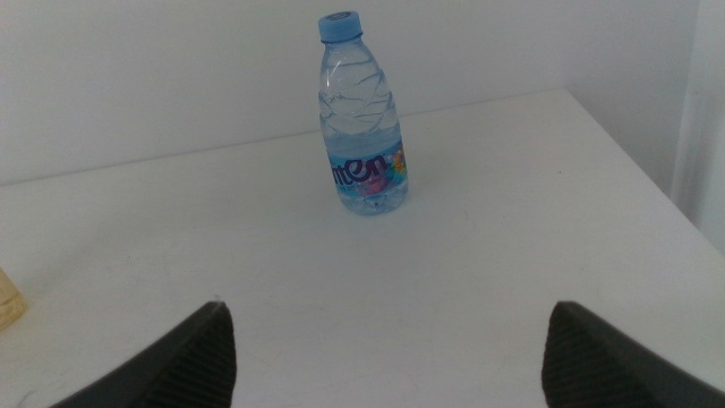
Q1. Question for the scene: gripper goes 5.7 inches ahead in its facing direction — is the bottle @ (358, 115) still beyond it? (yes/no)
A1. yes

Q2. Align with the bottle @ (358, 115): left or right? Reply in plain English.
A2. From what I can see, left.

Q3. What is the distance that the fingertips are from the cap @ (341, 28)? Reply in plain English.
A3. About 12.1 inches.

